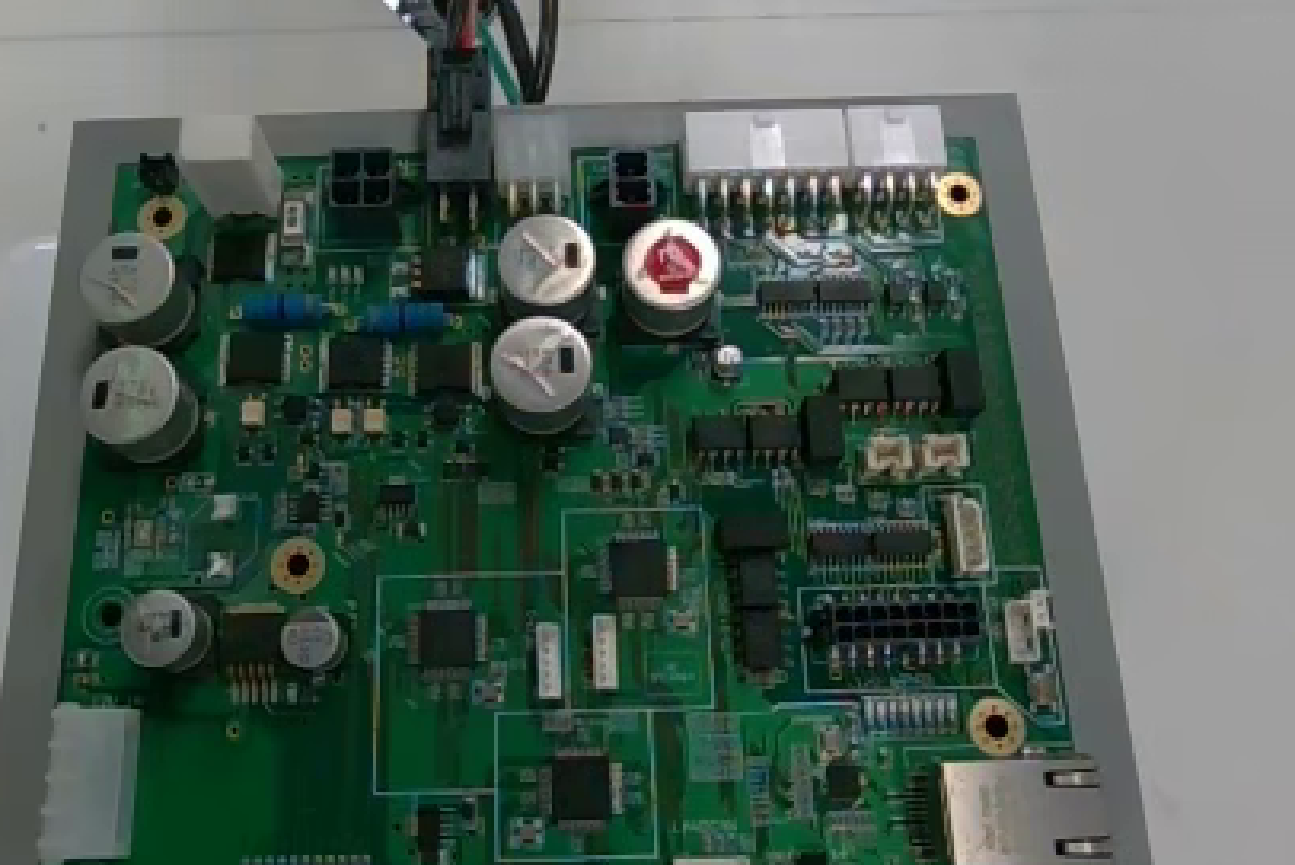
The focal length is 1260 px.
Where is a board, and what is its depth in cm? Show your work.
Location: (760, 662)
Edge pixels: (73, 543), (1036, 525)
Apparent size = sqrt((1036 - 73)**2 + (543 - 525)**2) = 963 px
True size ~ 17.3 cm
Distance = focal length * true size / apparent size = 1260 * 17.3 / 963 = 22.6 cm
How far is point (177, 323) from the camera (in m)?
0.237
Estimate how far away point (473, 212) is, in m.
0.242
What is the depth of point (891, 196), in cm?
24.4
